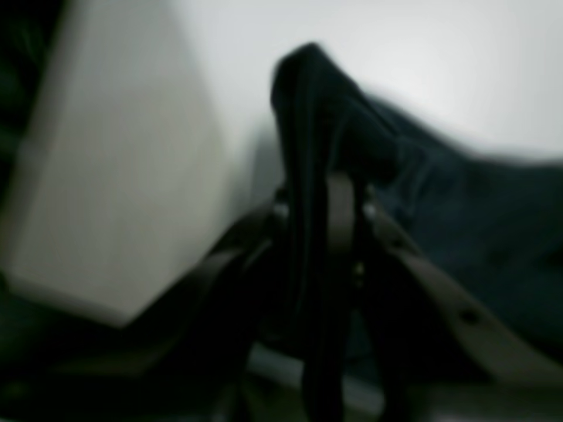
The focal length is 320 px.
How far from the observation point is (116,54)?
20.1 centimetres

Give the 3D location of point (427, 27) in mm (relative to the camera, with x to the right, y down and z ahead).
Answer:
(87, -109, 180)

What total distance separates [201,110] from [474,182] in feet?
0.527

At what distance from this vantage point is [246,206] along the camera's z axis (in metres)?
0.187

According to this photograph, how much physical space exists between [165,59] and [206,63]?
0.96 inches

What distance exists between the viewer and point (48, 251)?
7.87 inches

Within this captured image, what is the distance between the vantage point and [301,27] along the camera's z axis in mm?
189

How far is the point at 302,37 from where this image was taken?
18.8cm

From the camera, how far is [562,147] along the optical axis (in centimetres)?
16.8

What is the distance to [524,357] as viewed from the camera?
0.050 metres

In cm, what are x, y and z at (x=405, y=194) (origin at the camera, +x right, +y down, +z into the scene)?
(6.6, -0.9, 16.3)

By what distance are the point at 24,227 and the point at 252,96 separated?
0.155 metres

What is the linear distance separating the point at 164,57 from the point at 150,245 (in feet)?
0.365

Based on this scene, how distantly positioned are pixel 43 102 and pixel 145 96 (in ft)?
0.216

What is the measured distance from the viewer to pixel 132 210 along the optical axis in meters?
0.195

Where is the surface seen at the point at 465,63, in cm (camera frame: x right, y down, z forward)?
(10.9, -8.7, 17.7)

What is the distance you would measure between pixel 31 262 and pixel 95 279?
4.1cm

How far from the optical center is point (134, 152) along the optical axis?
0.197 meters
